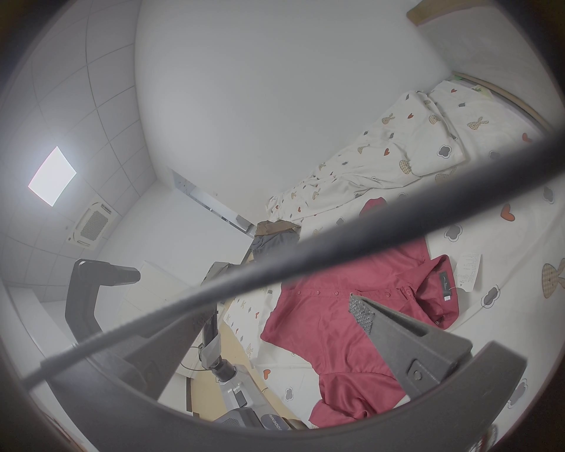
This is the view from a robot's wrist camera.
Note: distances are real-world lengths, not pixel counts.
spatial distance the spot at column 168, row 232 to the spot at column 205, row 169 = 172.1 cm.
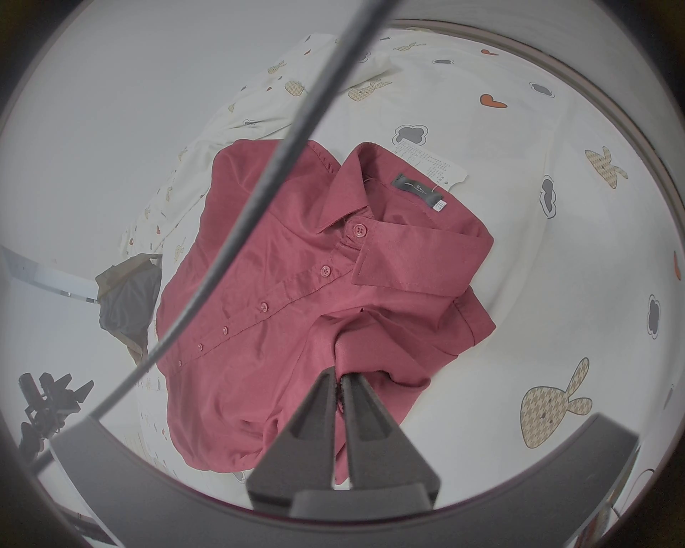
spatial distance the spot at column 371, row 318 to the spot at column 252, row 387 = 17.7 cm.
